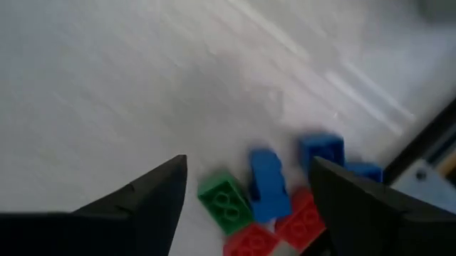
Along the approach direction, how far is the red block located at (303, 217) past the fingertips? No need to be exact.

3 inches.

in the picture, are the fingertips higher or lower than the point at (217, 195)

Higher.

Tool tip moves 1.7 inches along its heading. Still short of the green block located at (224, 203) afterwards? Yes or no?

Yes.

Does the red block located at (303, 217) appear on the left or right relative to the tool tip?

Right.

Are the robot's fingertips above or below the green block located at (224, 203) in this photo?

Above.

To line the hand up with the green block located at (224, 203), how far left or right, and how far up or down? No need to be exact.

Left by 0 inches / down by 3 inches.

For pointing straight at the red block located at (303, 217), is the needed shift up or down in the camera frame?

Down.

